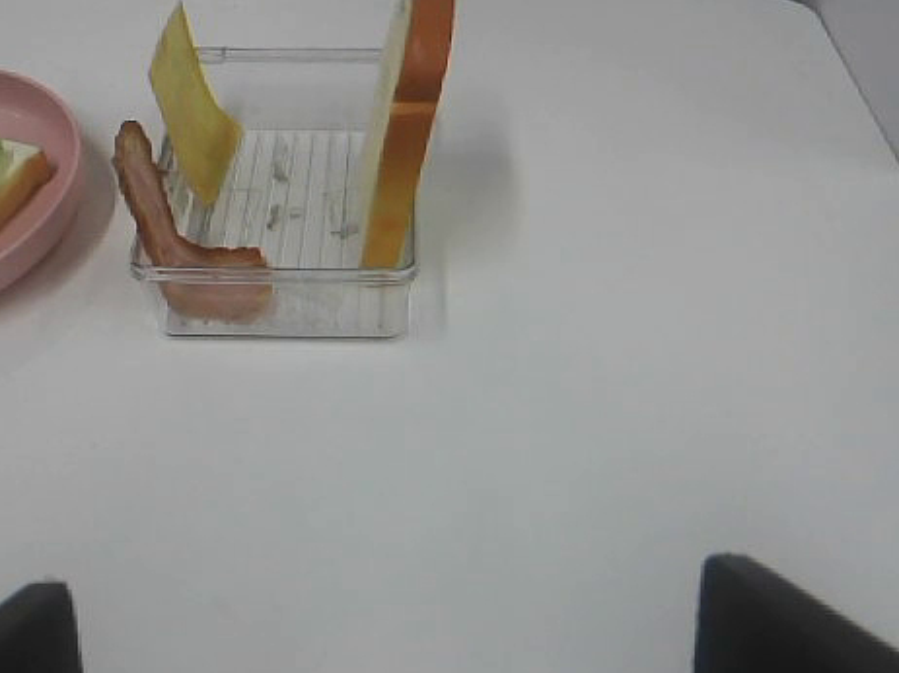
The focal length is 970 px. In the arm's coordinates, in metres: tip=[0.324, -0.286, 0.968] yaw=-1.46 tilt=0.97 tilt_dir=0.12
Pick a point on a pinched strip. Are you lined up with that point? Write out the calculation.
Pinched strip: at (238, 302)
Going straight down, the gripper lands: below the image
Gap right in the image ≈ -0.060 m
Gap up in the image ≈ 0.251 m
Image right, in the arm's axes = (cos(yaw), sin(yaw)) = (cos(-1.46), sin(-1.46)) = (0.111, -0.994)
Image up, in the arm's axes = (-sin(yaw), cos(yaw)) = (0.994, 0.111)
Move = gap right × image right + gap up × image up = -0.060 × (0.111, -0.994) + 0.251 × (0.994, 0.111) = (0.243, 0.088) m
Goal = tip + move = (0.324, -0.286) + (0.243, 0.088) = (0.567, -0.198) m
Distance to move = √(0.243² + 0.088²) = 0.258 m
Lined up (within 0.02 m)? 0.258 ≥ 0.02, so no
